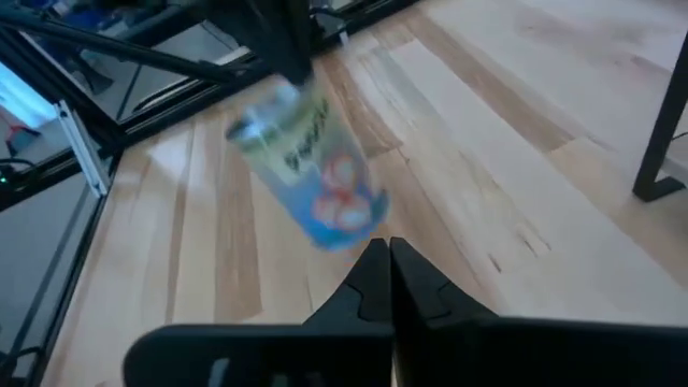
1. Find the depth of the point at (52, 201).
56.8 cm.
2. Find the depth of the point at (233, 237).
35.8 cm.
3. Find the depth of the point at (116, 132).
58.0 cm.
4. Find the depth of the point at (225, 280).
32.5 cm.
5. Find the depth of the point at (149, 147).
56.5 cm.
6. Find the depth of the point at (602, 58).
33.0 cm.
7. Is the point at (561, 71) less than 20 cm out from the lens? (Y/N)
N.
